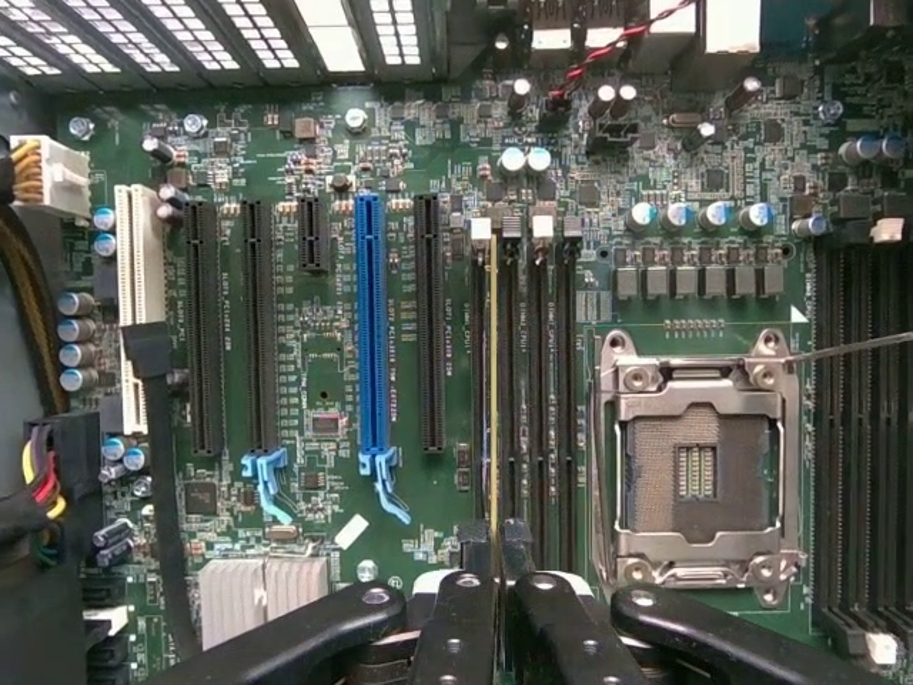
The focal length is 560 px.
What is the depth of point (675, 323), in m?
0.202
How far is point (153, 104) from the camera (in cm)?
20.1
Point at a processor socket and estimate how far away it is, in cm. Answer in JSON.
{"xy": [699, 435], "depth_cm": 20.1}
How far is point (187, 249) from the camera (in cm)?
19.5
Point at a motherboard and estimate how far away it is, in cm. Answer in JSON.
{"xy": [451, 306], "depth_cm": 20.3}
